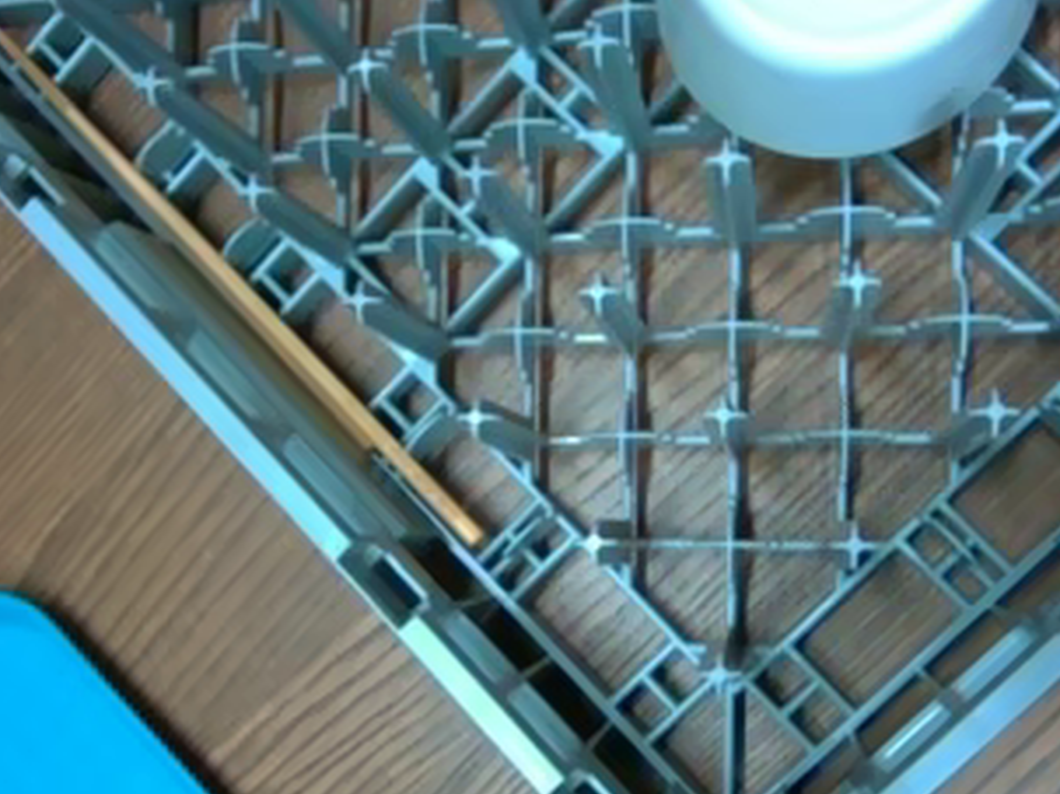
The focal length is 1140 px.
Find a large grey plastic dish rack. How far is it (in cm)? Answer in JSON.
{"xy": [732, 753], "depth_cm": 40.0}
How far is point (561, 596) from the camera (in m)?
0.422
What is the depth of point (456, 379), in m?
0.432
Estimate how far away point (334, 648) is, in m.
0.456
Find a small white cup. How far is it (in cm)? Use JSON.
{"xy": [834, 33], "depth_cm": 31.5}
